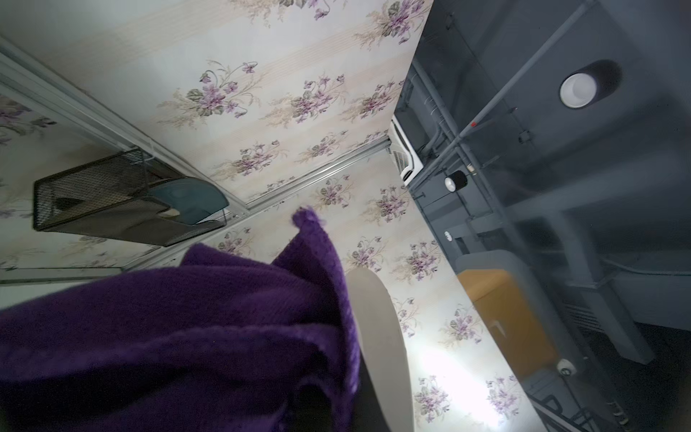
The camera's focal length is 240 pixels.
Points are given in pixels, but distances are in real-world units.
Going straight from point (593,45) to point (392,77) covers 2285mm.
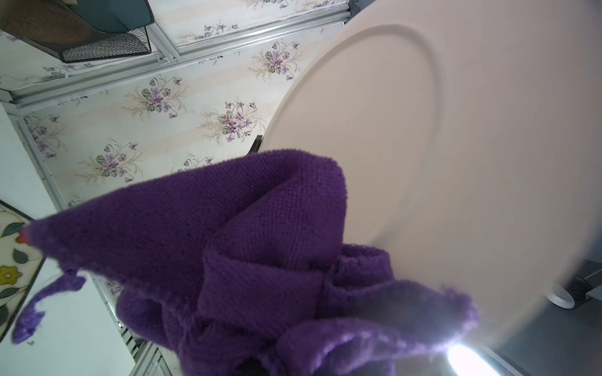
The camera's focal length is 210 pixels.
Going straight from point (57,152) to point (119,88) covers 243mm.
